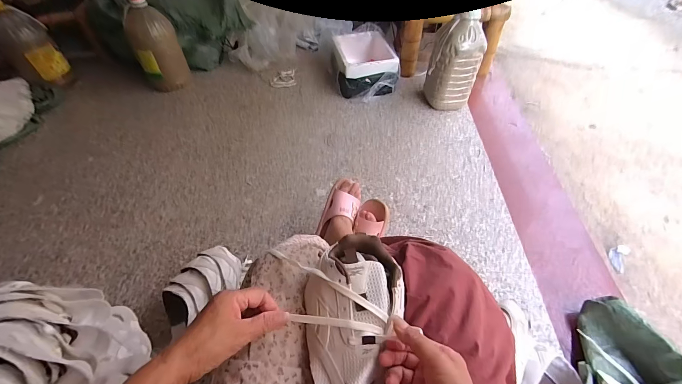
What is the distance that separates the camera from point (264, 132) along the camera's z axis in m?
1.288

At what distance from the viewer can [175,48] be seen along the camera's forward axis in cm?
143.6

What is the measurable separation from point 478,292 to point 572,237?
74.2cm

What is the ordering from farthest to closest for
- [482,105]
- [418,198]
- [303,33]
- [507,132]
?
[303,33] → [482,105] → [507,132] → [418,198]

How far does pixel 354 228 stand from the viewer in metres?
0.819

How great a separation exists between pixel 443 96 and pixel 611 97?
2.881 ft

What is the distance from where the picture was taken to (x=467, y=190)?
108.2 centimetres

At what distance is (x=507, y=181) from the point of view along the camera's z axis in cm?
116.4

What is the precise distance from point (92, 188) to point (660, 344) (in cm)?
161.9

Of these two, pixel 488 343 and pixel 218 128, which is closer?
pixel 488 343

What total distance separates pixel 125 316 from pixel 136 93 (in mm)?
1194

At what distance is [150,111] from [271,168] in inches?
26.53

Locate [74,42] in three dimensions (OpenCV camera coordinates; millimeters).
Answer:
(-1393, -783, 1628)

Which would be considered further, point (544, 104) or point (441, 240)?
point (544, 104)

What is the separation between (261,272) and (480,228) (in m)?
0.770

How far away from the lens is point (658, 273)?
3.046 ft

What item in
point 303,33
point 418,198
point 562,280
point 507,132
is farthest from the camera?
point 303,33

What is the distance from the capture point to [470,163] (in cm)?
116.7

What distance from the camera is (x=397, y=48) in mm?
1683

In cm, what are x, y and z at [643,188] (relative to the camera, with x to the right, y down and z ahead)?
(113.0, -1.1, 116.2)

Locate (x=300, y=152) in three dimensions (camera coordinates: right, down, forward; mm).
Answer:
(-159, -151, 1205)

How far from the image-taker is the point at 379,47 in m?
1.614

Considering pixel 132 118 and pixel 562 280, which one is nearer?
pixel 562 280
